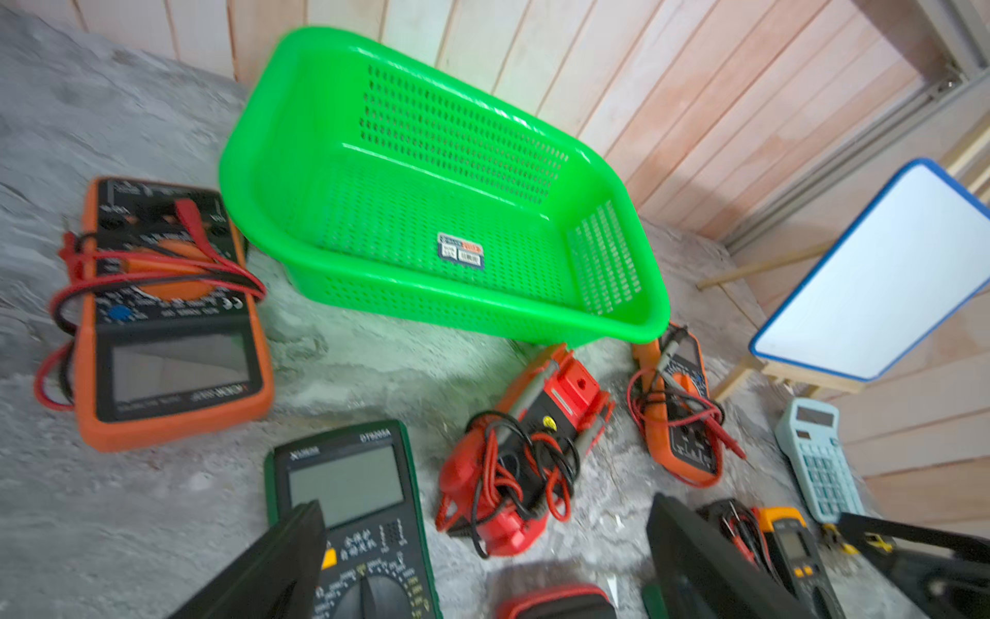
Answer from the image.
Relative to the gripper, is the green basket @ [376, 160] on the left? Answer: Yes
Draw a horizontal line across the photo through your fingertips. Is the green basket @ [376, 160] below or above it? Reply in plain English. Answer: In the photo, the green basket @ [376, 160] is above the fingertips.
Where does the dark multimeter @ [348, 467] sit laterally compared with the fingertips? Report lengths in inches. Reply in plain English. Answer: The lateral move that lines the hand up with the dark multimeter @ [348, 467] is 3.4 in left.
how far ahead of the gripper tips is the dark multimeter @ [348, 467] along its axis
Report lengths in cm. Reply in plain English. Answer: To be level with the dark multimeter @ [348, 467], the gripper must still advance 9.2 cm.
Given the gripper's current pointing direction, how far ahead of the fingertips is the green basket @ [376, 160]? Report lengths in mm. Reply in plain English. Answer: Moving straight along its axis, the tool tip reaches the level of the green basket @ [376, 160] after 363 mm.
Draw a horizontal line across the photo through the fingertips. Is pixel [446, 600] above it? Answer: No.
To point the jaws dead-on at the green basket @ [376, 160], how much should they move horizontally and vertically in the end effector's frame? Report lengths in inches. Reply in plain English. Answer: In the tool frame, pointing the fingers straight at the green basket @ [376, 160] calls for a shift of 4.9 in left and 2.3 in up.
